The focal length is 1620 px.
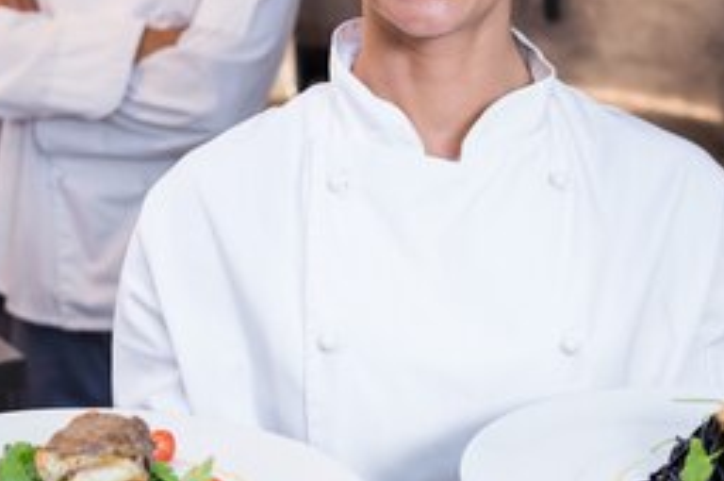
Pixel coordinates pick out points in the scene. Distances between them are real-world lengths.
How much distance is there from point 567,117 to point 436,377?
27cm

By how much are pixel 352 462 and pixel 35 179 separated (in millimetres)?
1745

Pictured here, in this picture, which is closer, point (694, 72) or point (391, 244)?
point (391, 244)

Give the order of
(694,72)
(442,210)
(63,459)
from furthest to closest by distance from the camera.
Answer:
(694,72), (442,210), (63,459)

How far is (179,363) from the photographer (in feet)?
4.71

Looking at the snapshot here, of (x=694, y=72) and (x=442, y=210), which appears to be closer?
(x=442, y=210)

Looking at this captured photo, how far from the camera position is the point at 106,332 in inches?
120

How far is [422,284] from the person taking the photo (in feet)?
4.60

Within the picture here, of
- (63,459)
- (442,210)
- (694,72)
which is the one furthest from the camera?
(694,72)

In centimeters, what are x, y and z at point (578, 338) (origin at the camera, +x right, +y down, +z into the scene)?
(18, 8, 140)

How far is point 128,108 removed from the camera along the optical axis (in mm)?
2797

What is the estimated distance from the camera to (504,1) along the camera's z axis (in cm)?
140

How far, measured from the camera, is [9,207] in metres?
3.18

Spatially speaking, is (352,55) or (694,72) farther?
(694,72)

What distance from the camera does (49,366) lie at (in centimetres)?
311

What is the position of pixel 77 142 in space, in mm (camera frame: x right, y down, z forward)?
(-514, -176, 2912)

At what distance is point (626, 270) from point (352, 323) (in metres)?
0.25

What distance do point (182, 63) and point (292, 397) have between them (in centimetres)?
144

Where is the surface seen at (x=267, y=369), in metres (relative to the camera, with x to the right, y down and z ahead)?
(-0.08, 0.11, 1.43)

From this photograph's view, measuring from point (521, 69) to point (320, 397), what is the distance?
13.9 inches

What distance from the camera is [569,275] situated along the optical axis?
1406mm

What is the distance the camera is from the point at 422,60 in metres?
1.43

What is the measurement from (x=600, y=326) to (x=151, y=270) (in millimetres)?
398
